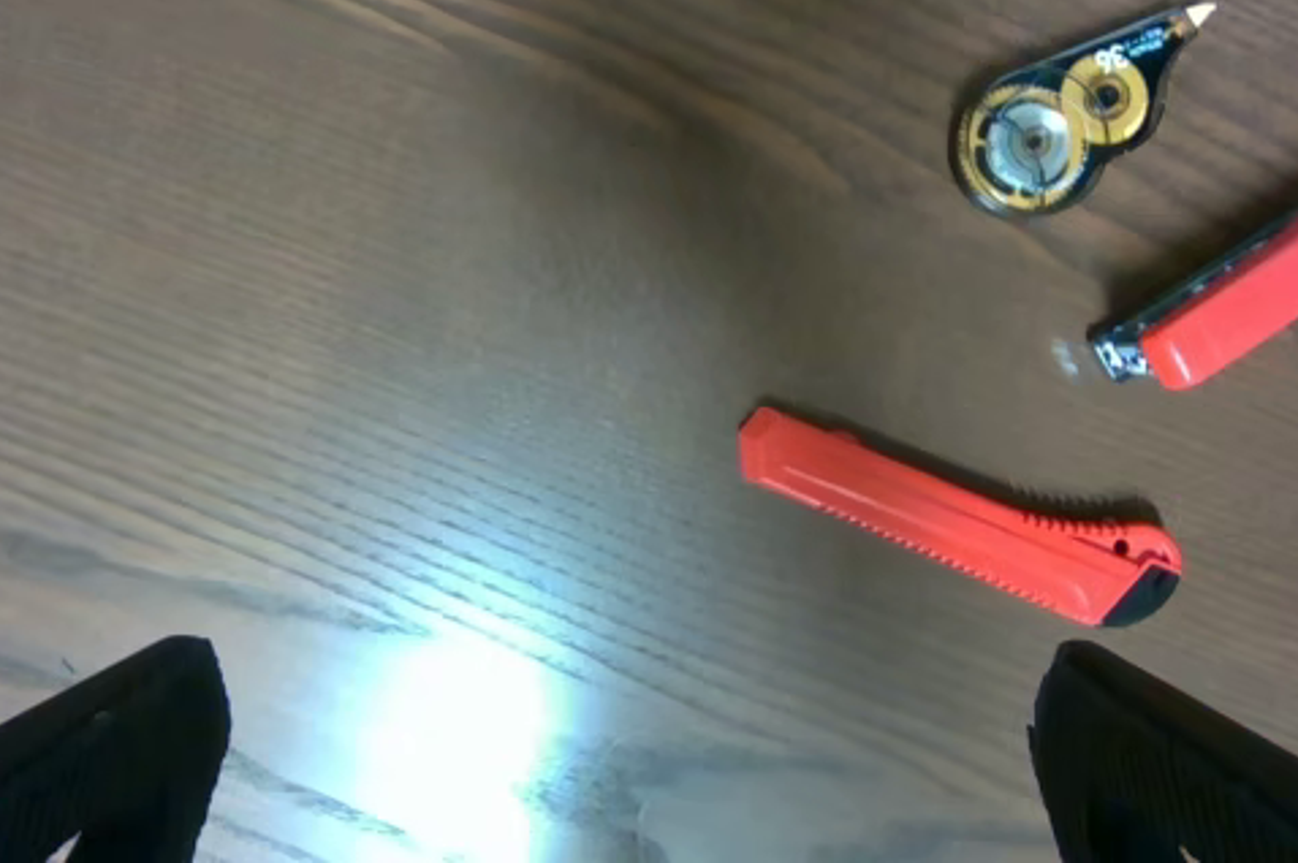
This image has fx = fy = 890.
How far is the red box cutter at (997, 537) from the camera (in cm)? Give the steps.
Physical size ≈ 14.5 cm
Opposite edges: (743, 459), (1171, 591)
Size in the image = sqrt((1171 - 743)^2 + (591 - 459)^2) = 448 px
Depth = focal length * physical size / size in the image = 890 * 14.5 / 448 = 28.8 cm
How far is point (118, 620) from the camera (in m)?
0.287
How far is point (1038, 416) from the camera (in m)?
0.294
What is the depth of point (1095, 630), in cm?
29.8
